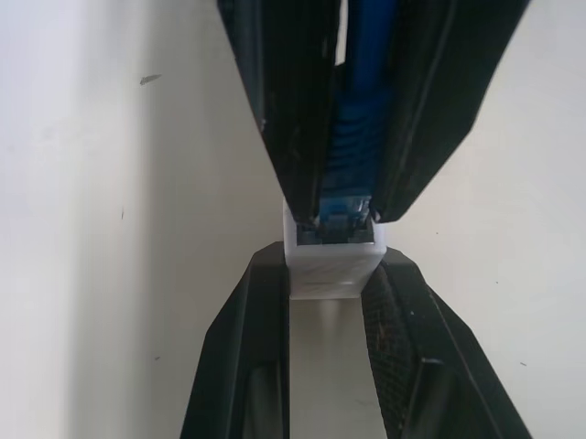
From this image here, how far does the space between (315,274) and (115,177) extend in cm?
7.7

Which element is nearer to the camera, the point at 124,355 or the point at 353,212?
the point at 353,212

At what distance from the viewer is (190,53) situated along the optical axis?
5.14 inches

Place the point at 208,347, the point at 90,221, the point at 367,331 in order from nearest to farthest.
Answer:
the point at 208,347
the point at 367,331
the point at 90,221

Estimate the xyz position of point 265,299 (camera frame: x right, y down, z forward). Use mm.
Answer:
(-5, 15, 69)

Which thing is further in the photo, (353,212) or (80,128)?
(80,128)

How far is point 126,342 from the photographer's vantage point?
10.4cm

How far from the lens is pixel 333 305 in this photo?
100 millimetres

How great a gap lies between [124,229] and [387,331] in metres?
0.085

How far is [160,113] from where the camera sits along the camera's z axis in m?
0.124

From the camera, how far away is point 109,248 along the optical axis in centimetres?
11.1

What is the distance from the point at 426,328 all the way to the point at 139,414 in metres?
0.084

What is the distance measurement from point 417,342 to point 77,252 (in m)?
0.102

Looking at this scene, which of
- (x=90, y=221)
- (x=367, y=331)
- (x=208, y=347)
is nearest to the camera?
(x=208, y=347)

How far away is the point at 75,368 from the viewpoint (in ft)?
0.337

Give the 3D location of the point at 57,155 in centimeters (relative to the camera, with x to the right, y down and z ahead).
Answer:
(-7.9, -2.2, 12.0)

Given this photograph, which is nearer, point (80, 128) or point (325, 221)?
point (325, 221)

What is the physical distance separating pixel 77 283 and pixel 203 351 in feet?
0.226

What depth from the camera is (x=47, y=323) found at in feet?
0.347

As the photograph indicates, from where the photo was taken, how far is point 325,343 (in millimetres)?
96

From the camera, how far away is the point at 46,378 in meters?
0.102

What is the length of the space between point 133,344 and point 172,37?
0.354 feet

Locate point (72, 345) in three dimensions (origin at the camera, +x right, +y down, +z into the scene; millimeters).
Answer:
(-64, 36, 104)
